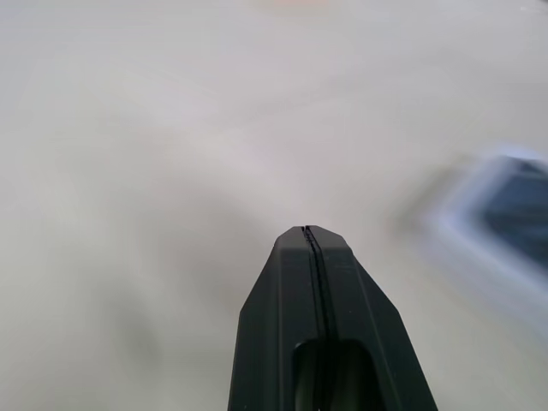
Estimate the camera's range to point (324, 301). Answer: 6.3 cm.
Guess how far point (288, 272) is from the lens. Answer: 6.8 cm.
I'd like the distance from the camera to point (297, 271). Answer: 6.9 cm.
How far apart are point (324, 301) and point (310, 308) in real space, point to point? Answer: 0.3 cm.
